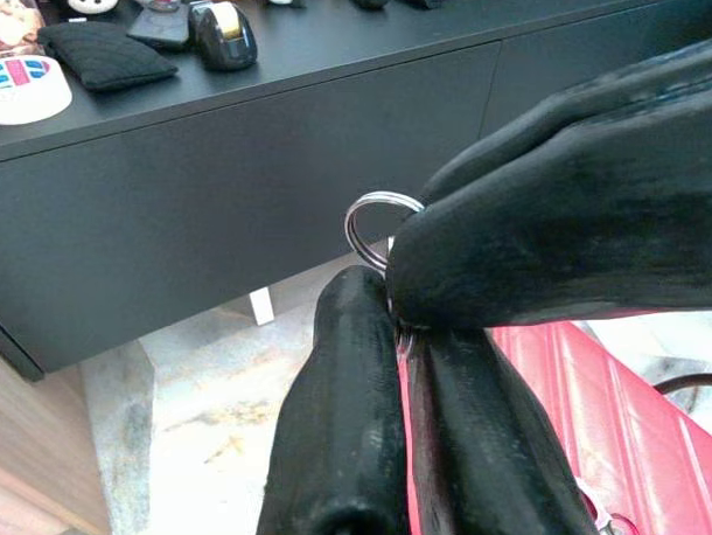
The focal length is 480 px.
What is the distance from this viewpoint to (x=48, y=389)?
74.6 cm

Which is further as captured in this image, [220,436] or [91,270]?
[220,436]

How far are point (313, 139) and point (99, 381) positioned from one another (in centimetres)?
68.3

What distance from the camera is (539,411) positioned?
0.204ft

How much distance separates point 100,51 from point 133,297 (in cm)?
31.1

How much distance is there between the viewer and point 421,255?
0.069 metres

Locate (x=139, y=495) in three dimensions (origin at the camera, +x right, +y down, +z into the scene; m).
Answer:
(-0.367, 0.387, 0.808)

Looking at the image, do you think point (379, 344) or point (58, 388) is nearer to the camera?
point (379, 344)

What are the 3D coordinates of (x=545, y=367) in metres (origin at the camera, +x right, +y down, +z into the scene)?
(0.179, 0.094, 0.445)

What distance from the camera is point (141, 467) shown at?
840 mm

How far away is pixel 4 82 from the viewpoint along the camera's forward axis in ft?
1.586

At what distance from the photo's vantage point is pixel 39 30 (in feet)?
1.806

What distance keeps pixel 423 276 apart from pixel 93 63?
584mm

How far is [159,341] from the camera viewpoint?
3.356 ft

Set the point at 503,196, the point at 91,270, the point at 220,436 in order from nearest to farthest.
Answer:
1. the point at 503,196
2. the point at 91,270
3. the point at 220,436

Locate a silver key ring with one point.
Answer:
(376,226)

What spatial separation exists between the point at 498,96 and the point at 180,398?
2.636ft

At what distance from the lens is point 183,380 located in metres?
0.956
